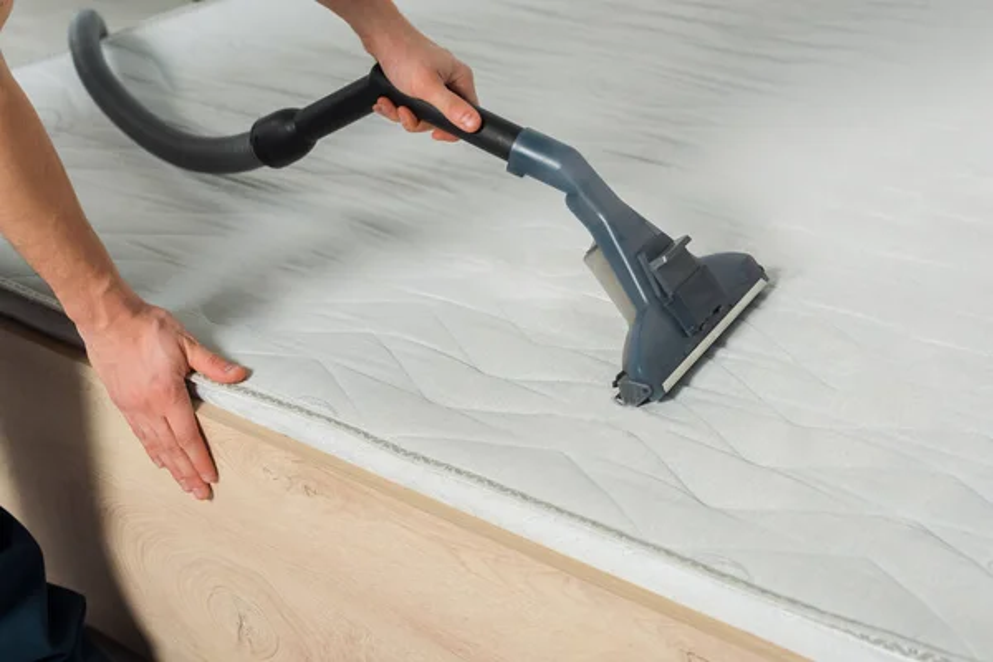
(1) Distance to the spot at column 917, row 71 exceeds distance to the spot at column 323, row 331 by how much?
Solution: 0.31 metres
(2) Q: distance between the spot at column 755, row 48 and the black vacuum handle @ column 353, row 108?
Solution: 0.56 metres
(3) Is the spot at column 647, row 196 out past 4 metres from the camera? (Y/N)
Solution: N
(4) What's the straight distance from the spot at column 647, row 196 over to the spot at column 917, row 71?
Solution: 0.37 metres
